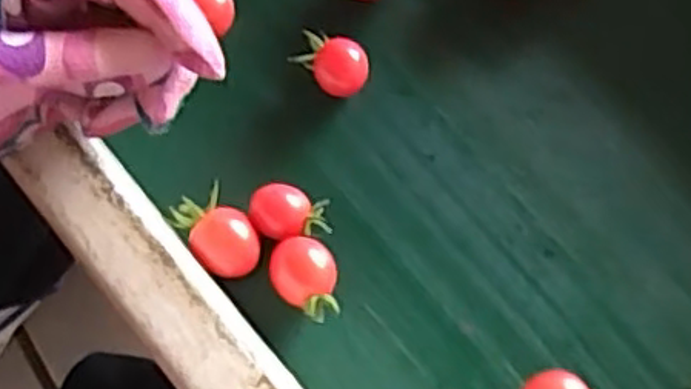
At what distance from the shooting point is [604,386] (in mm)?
375

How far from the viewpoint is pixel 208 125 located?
1.372ft

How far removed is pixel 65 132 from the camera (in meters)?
0.360

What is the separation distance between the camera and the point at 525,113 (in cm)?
41.0

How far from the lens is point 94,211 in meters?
0.351

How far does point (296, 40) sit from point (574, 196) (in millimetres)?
145

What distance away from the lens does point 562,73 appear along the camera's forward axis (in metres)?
0.415

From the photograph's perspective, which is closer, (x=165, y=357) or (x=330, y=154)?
(x=165, y=357)

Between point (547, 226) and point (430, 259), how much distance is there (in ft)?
0.175

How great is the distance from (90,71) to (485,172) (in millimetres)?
185

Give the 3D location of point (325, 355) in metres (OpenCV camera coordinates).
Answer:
(-0.008, 0.069, 0.383)

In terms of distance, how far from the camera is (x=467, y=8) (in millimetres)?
425

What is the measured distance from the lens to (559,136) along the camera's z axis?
40.7 centimetres

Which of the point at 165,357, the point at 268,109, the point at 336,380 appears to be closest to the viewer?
the point at 165,357

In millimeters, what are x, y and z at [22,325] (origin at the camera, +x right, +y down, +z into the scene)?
(-321, 130, 910)

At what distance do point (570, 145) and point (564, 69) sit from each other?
36mm

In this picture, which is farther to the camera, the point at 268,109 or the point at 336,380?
the point at 268,109

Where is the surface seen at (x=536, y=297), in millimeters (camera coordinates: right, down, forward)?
(83, 45, 389)

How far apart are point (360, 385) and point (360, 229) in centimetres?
6.8

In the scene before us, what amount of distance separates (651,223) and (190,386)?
0.681 feet

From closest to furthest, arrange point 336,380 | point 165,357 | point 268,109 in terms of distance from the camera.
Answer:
point 165,357
point 336,380
point 268,109

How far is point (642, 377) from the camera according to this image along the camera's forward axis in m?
0.376
